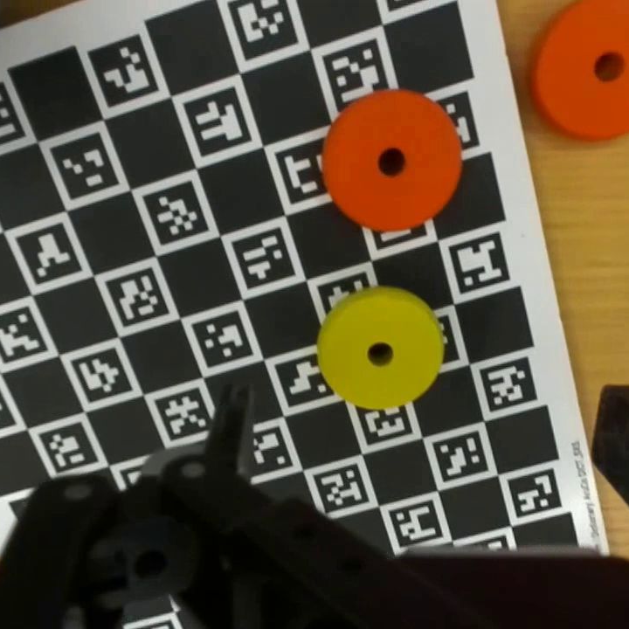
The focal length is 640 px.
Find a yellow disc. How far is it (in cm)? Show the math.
Position in the image: (378, 335)
Edges: (318, 354), (442, 341)
Size in pixels = sqrt((442 - 318)**2 + (354 - 341)**2) = 125 px
Physical size ~ 3.6 cm
Distance from the camera = focal length * physical size / size in pixels = 640 * 3.6 / 125 = 18.4 cm
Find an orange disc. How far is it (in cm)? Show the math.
Position in the image: (394, 145)
Edges: (391, 90), (391, 230)
Size in pixels = 230 - 90 = 140 px
Physical size ~ 3.6 cm
Distance from the camera = focal length * physical size / size in pixels = 640 * 3.6 / 140 = 16.5 cm
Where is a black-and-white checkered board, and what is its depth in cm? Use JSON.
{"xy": [103, 254], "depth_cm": 18.9}
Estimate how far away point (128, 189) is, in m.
0.184
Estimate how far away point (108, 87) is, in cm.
17.6
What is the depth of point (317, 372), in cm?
19.9
